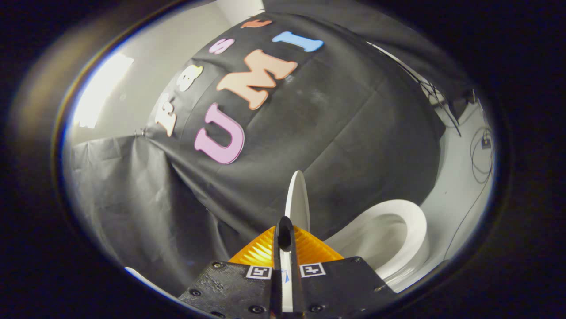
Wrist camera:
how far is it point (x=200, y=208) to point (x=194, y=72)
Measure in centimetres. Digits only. 100.4
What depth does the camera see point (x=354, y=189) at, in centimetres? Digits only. 53.8
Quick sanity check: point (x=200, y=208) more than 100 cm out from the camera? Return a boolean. false
